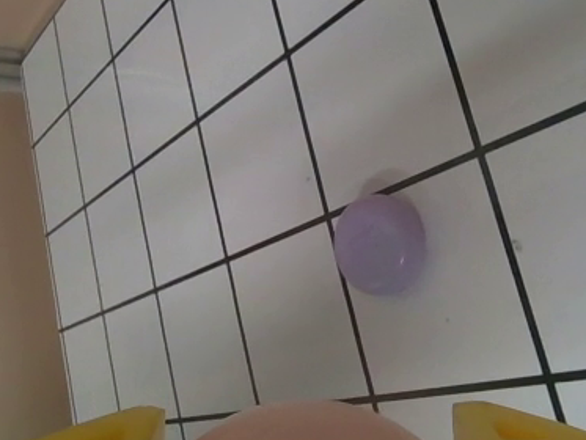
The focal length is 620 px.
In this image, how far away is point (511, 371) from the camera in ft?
0.880

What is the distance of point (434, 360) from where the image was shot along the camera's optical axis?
0.975 feet

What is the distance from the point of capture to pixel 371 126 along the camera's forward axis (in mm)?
319

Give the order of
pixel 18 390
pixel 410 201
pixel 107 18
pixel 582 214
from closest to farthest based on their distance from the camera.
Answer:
pixel 582 214
pixel 410 201
pixel 107 18
pixel 18 390

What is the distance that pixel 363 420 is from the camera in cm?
9.1

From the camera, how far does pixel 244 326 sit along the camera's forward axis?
0.407 m

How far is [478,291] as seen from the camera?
27.8cm

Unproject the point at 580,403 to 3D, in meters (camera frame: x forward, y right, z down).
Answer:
(0.247, 0.114, 0.073)

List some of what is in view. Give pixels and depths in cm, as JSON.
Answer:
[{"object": "lilac case", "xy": [380, 244], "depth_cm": 29.6}]

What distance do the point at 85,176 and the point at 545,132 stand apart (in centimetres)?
43.9

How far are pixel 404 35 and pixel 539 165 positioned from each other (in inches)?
3.74

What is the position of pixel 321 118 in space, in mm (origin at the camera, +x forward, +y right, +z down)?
(346, 16, -57)

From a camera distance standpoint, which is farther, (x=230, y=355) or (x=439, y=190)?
(x=230, y=355)

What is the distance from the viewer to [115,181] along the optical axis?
1.747 ft

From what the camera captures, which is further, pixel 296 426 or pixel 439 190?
pixel 439 190

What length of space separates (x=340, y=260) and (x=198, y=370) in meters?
0.183

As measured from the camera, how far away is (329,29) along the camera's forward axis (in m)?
0.337

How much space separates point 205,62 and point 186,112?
0.040 metres
